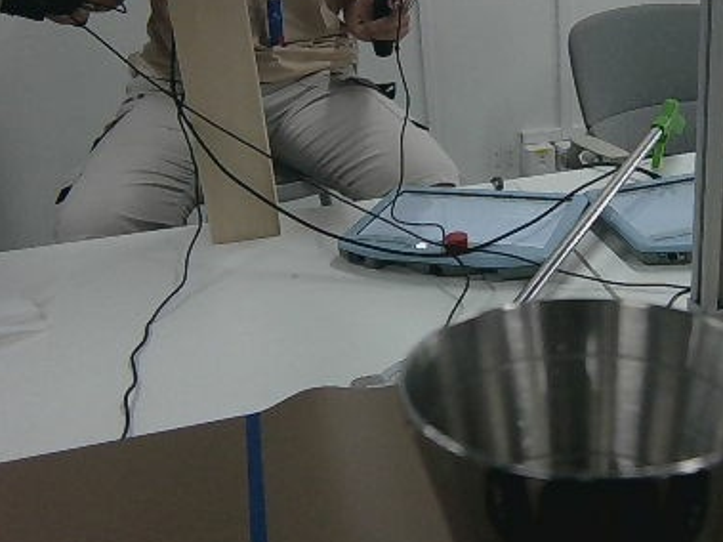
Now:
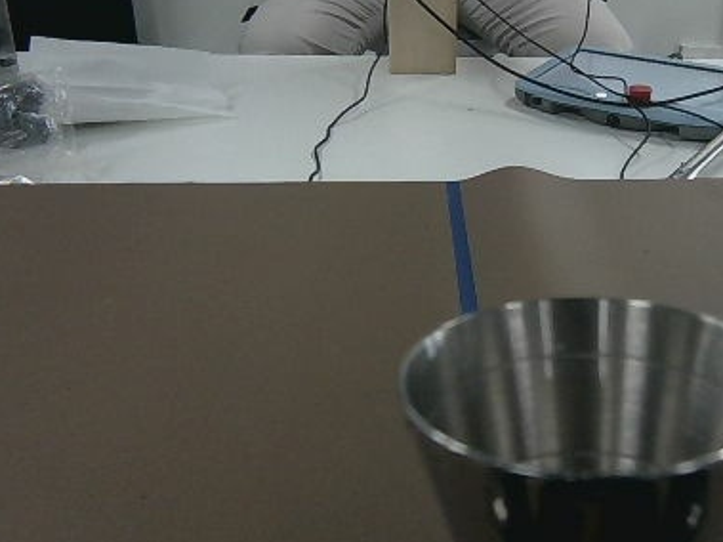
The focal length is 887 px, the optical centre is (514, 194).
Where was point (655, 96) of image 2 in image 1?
[472, 241]
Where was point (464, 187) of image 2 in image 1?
[264, 421]
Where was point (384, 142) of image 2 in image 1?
[205, 334]
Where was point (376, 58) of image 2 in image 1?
[198, 227]
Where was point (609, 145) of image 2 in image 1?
[433, 299]
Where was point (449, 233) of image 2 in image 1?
[245, 486]
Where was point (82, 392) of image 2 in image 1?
out of view
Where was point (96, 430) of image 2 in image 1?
out of view
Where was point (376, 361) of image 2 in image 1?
out of view
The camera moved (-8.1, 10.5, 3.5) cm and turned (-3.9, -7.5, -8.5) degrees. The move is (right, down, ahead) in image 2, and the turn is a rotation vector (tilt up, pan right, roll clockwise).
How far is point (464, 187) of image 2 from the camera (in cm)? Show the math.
In image 1: (264, 421)
Lens distortion: small
With the camera's turn undone = (264, 421) rotated by (3.9, 7.5, 8.5) degrees = (363, 323)
Disparity in y = 323 - 187 = 136 px
Pixels from centre = 323 - 194 = 129 px
Depth = (focal length * move down - pixels from centre * move ahead) / disparity = (887 * 10.5 - 129 * 3.5) / 136 = (9313.5 - 451.5) / 136 = 8862 / 136 = 65.2 cm
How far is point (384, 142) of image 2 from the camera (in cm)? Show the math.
In image 1: (205, 334)
Lens distortion: small
With the camera's turn undone = (205, 334) rotated by (3.9, 7.5, 8.5) degrees = (319, 232)
Disparity in y = 232 - 142 = 90 px
Pixels from centre = 232 - 194 = 38 px
Depth = (focal length * move down - pixels from centre * move ahead) / disparity = (887 * 10.5 - 38 * 3.5) / 90 = (9313.5 - 133) / 90 = 9180.5 / 90 = 102.0 cm
